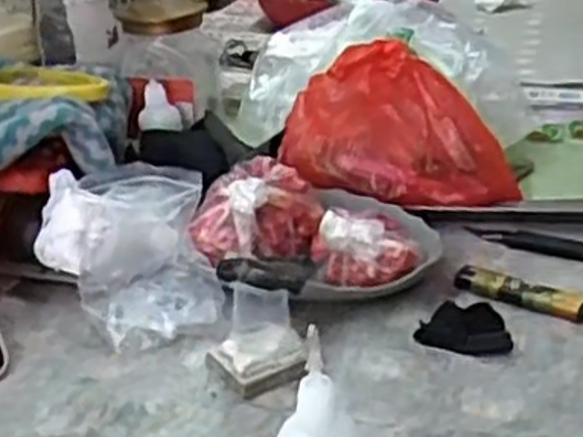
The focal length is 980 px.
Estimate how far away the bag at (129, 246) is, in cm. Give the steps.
Edges: (36, 256), (205, 257)
Physical span ≈ 10.1 cm
Span in pixels = √((205 − 36)² + (257 − 256)²) = 169 px
Distance from the camera = focal length × physical span / span in pixels = 980 × 10.1 / 169 = 58.6 cm
